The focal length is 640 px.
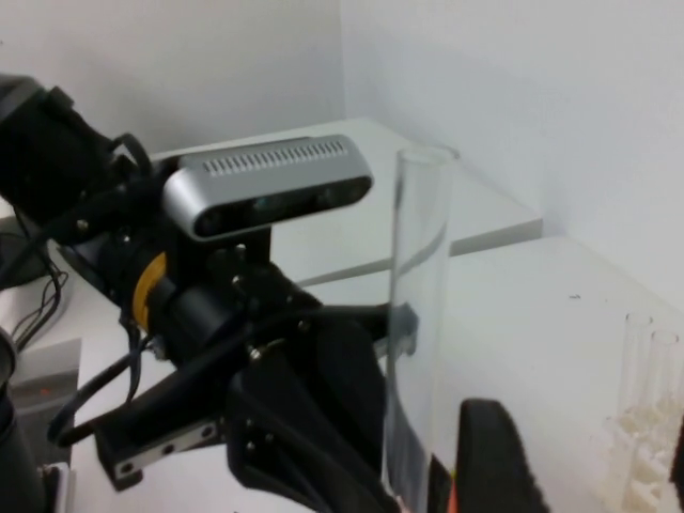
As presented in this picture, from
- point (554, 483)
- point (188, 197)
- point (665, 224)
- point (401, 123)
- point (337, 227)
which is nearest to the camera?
point (188, 197)

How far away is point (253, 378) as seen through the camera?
262 mm

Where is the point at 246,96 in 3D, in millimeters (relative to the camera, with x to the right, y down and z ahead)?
(-233, -448, 1729)

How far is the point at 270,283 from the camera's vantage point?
11.63 inches

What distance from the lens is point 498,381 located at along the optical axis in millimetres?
641

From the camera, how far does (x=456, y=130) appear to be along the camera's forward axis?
44.94 inches

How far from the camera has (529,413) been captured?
59.9cm

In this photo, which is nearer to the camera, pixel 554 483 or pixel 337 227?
pixel 554 483

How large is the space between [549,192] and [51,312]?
0.69 m

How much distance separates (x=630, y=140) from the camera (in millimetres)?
738

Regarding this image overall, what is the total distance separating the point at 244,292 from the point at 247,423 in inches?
2.27

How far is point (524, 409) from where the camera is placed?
1.976 feet

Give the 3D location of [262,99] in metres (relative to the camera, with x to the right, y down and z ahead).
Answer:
(-0.191, -0.442, 1.739)

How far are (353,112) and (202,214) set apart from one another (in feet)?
4.99

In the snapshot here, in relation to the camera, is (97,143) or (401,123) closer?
(97,143)

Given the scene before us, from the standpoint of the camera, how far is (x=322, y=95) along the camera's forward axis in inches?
69.21

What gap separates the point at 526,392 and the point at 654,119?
32.9 cm

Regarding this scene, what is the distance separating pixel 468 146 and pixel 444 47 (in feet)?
0.59

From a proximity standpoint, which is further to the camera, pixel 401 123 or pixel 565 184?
pixel 401 123

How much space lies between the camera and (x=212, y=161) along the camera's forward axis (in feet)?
0.82

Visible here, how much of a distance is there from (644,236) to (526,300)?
15.1cm

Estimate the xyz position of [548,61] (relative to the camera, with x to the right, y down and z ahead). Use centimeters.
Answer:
(28.1, -26.6, 85.2)

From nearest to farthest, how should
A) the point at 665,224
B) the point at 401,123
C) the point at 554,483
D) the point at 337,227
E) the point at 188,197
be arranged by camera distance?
1. the point at 188,197
2. the point at 554,483
3. the point at 665,224
4. the point at 337,227
5. the point at 401,123
